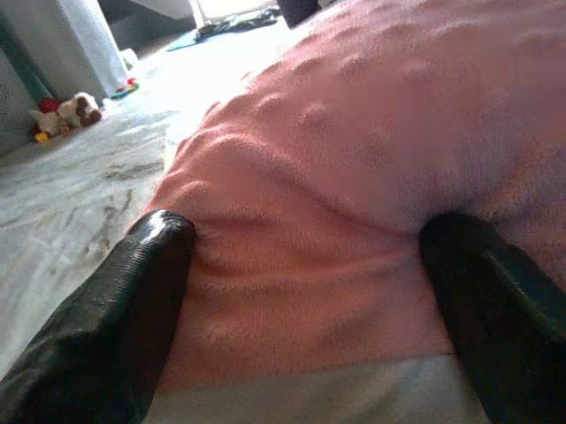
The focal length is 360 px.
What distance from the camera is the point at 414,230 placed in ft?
0.31

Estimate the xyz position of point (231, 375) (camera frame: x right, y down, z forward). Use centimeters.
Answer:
(-1.3, 3.7, 8.2)

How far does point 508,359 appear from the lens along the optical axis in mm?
64

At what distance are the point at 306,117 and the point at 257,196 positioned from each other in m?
0.03

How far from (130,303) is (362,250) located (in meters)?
0.05

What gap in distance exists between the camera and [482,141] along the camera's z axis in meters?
0.09

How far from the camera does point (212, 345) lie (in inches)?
3.27

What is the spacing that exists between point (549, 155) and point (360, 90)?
4.8cm

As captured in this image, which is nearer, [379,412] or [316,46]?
[379,412]

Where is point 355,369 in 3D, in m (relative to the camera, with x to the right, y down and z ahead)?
(0.015, 0.035, 0.080)

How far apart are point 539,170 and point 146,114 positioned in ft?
4.45

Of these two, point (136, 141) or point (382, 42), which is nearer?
point (382, 42)

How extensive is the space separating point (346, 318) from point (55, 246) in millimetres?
868

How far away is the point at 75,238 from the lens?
0.78 m

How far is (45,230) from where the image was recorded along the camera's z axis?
83.0 centimetres

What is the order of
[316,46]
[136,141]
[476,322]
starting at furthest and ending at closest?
[136,141] → [316,46] → [476,322]

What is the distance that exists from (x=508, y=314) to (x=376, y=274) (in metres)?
0.03

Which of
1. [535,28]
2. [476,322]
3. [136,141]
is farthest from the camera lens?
[136,141]

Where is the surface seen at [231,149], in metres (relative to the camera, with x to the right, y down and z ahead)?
(-0.016, -0.019, 0.105)

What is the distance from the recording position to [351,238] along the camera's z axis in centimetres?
9.1

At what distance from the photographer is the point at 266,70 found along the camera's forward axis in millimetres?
132

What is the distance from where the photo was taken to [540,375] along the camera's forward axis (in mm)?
57

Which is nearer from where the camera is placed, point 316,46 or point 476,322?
point 476,322
